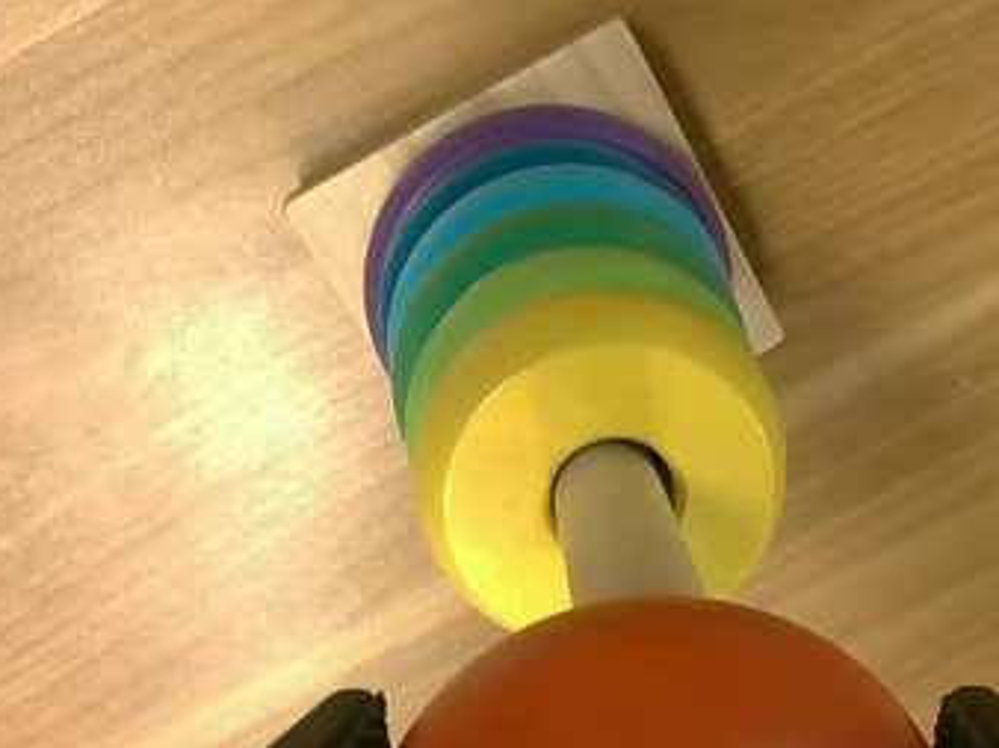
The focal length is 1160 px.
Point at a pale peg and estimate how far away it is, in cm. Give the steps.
Location: (625, 521)
Opposite edges: (561, 538), (674, 514)
Size in pixels = √((674 - 561)² + (538 - 514)²) = 116 px
Real size ≈ 1.3 cm
Distance = focal length × real size / size in pixels = 1160 × 1.3 / 116 = 13.0 cm
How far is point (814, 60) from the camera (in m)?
0.273
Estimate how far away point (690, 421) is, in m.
0.143
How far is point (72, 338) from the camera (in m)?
0.266
